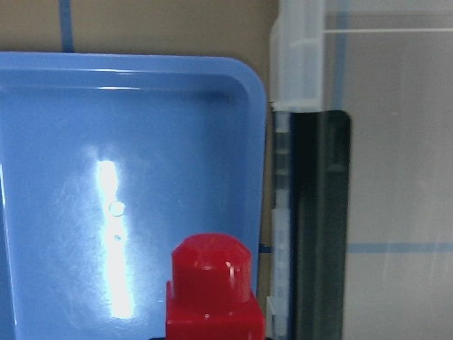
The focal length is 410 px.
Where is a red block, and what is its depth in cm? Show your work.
Pixel: (214, 315)
Opposite edges: (166, 329), (263, 329)
Apparent size = 263 - 166 = 97 px
Physical size ~ 3.0 cm
Distance from the camera = focal length * physical size / apparent size = 410 * 3.0 / 97 = 12.7 cm
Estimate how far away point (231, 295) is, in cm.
12.9
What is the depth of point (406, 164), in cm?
38.6
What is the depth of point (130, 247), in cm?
40.3
